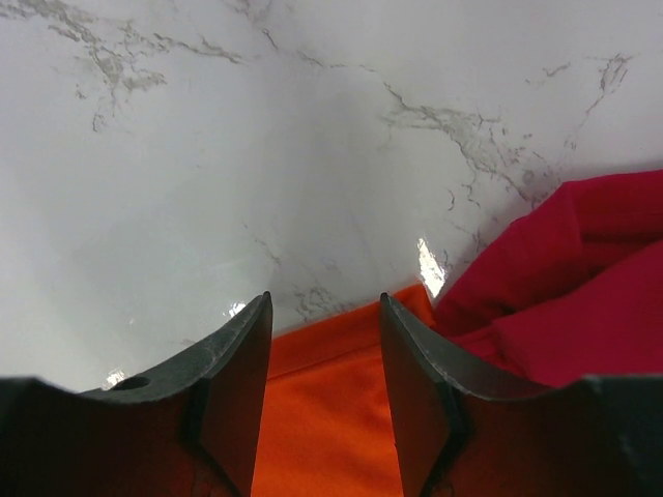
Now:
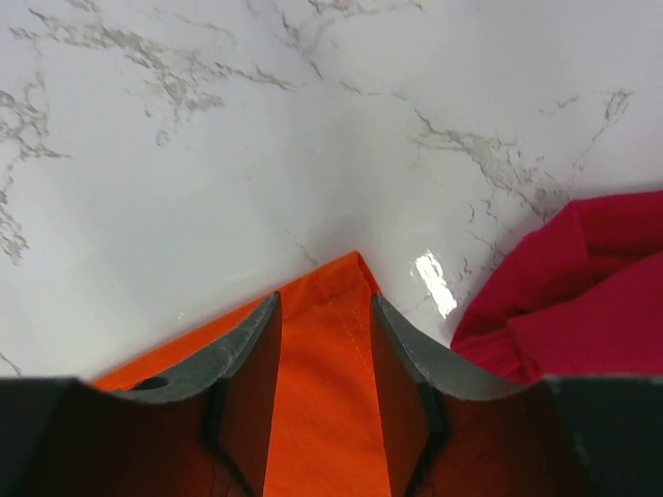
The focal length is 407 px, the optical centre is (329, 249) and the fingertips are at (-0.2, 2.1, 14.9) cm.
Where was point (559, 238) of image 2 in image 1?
[550, 226]
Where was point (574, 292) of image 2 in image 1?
[567, 286]
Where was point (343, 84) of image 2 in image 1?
[301, 55]
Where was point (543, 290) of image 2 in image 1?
[531, 285]
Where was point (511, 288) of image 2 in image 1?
[495, 283]
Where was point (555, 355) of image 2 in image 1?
[550, 358]
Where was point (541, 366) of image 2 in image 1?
[530, 369]
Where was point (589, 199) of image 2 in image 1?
[585, 180]
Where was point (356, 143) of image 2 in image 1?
[320, 123]
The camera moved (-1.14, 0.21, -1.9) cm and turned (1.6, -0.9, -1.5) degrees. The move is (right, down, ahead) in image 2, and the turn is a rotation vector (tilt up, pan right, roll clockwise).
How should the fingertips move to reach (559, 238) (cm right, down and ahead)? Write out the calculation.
Match in image 1: (550, 226)
Lens distortion: small
Without the rotation = (550, 226) rotated by (-1.6, 0.9, 1.5) degrees = (559, 243)
Parallax in y = 243 - 238 = 5 px, too small to triangulate
Depth by eye ≈ 14.8 cm
Right of the camera = (x - centre x) · depth / focal length = (559 - 329) · 14.8 / 407 = 8.4 cm
Down from the camera = (y - centre y) · depth / focal length = (238 - 249) · 14.8 / 407 = -0.4 cm
From the fingertips = (right, down, depth) - fingertips = (8.4, -0.4, 14.8) - (-0.2, 2.1, 14.9) = (8.6, -2.5, -0.1) cm
Would closing now pinch that exact spot? no
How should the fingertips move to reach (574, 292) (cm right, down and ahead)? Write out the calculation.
Match in image 1: (567, 286)
Lens distortion: small
Without the rotation = (567, 286) rotated by (-1.6, 0.9, 1.5) degrees = (575, 304)
Parallax in y = 304 - 292 = 12 px
Pixels from centre = 304 - 249 = 55 px
Depth = (focal length · move down - pixels from centre · move ahead) / parallax = (407 · 0.21 - 55 · (-1.9)) / 12 = (85.47 - (-104.5)) / 12 = 189.97 / 12 = 15.8 cm
Right of the camera = (x - centre x) · depth / focal length = (574 - 329) · 15.8 / 407 = 9.5 cm
Down from the camera = (y - centre y) · depth / focal length = (292 - 249) · 15.8 / 407 = 1.7 cm
From the fingertips = (right, down, depth) - fingertips = (9.5, 1.7, 15.8) - (-0.2, 2.1, 14.9) = (9.7, -0.4, 0.9) cm
Would closing now pinch that exact spot? no
